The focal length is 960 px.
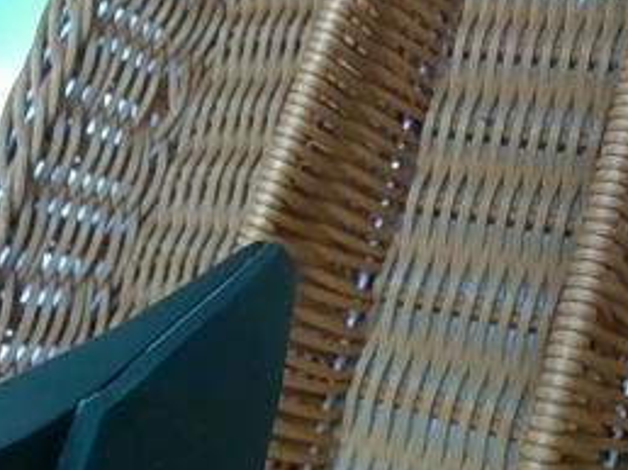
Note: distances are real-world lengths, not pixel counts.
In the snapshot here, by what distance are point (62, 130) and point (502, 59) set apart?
0.437 feet

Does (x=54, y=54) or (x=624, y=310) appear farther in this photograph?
(x=54, y=54)

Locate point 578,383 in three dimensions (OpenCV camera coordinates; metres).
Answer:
(0.051, 0.029, 0.185)

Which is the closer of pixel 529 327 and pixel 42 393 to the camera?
pixel 42 393

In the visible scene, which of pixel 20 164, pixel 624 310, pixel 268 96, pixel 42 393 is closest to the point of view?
pixel 42 393

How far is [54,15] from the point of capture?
11.87 inches

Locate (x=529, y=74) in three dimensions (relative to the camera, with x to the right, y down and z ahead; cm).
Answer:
(6.1, -4.5, 26.5)

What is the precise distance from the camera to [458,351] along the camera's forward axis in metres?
0.256

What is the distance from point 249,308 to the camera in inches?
5.21

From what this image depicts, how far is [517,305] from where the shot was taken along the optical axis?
0.823 ft

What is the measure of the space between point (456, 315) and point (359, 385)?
0.109 feet

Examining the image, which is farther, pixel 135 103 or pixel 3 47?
pixel 3 47

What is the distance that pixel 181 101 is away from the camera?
0.330 meters

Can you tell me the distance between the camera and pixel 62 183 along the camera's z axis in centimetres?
30.7

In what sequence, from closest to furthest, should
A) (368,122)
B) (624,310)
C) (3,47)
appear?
(624,310) < (368,122) < (3,47)

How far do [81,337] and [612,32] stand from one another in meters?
0.187

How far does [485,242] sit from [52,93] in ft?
0.445

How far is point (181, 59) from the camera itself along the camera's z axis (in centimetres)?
33.0

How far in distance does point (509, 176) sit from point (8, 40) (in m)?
0.247

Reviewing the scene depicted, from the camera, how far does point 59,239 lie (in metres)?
0.310

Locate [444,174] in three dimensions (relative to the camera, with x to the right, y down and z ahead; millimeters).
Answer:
(37, -17, 272)

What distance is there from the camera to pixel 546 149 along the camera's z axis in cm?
25.5

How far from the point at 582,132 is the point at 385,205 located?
0.059m
